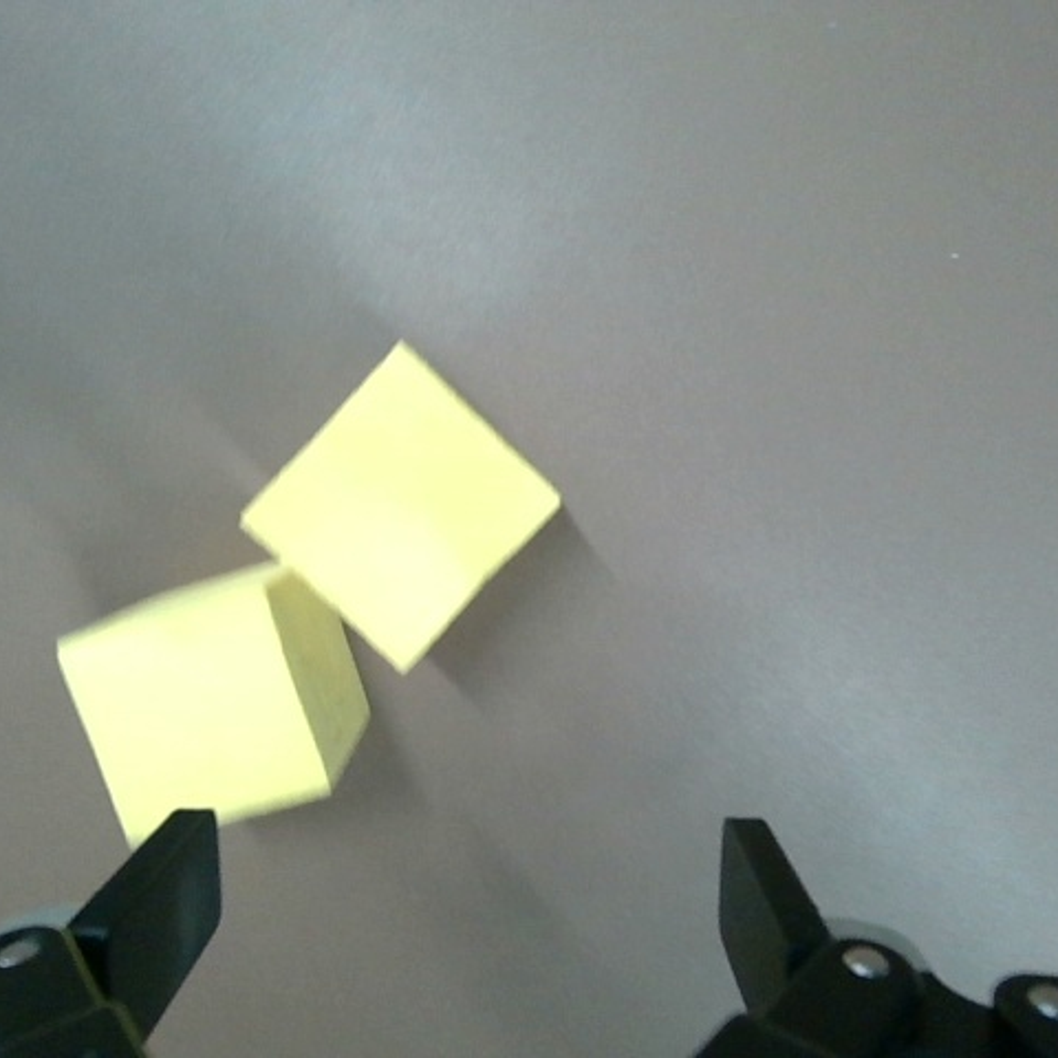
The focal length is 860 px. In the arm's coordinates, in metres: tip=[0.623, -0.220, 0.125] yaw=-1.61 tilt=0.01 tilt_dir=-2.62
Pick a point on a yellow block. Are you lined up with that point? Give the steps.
Yellow block: pixel (408, 501)
Going straight down, the gripper lands at: (494, 685)
Error right in the image: about -0.020 m
Error up in the image: about 0.066 m
Image right, in the arm's axes = (cos(yaw), sin(yaw)) = (cos(-1.61), sin(-1.61)) = (-0.039, -0.999)
Image up, in the arm's axes = (-sin(yaw), cos(yaw)) = (0.999, -0.039)
Move = error right * image right + error up * image up = -0.020 * (-0.039, -0.999) + 0.066 * (0.999, -0.039) = (0.067, 0.017) m
Goal = tip + move = (0.623, -0.220) + (0.067, 0.017) = (0.690, -0.203) m
Distance to move = sqrt(0.067^2 + 0.017^2) = 0.069 m
Lined up (within 0.02 m)? 0.069 >= 0.02, so no
